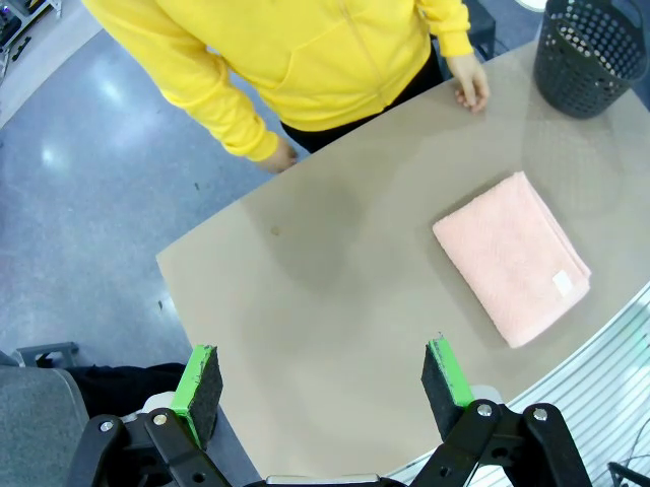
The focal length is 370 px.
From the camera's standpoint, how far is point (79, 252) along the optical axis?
72.14 inches

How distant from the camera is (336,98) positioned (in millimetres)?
659

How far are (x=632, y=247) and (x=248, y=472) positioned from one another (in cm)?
164.3

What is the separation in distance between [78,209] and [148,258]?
69.4 centimetres

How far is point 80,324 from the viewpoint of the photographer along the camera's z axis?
173.7 cm

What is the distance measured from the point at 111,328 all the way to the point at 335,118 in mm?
1653

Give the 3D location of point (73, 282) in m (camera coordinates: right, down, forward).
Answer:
(-1.460, 0.194, 1.799)

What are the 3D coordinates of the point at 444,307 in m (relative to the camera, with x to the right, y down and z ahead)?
(0.211, 0.103, 0.619)

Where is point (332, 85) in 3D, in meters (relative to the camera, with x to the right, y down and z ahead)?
(0.015, -0.288, 0.606)

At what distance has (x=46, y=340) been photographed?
176.4 cm

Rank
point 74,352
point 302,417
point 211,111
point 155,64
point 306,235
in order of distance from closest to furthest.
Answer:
point 155,64 < point 211,111 < point 302,417 < point 306,235 < point 74,352

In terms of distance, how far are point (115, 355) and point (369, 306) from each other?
63.95 inches

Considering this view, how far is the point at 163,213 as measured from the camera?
69.91 inches

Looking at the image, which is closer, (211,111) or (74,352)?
(211,111)

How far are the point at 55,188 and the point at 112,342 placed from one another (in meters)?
1.174

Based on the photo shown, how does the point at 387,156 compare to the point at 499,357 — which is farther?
the point at 387,156

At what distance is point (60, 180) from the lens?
1992 mm

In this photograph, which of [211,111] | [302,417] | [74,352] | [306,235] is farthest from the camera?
[74,352]

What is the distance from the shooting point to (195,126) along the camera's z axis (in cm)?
186.0

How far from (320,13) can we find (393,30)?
6.07 inches

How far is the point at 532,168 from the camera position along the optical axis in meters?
0.642

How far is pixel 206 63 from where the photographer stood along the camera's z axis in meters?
0.511

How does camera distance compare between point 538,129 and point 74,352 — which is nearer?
point 538,129
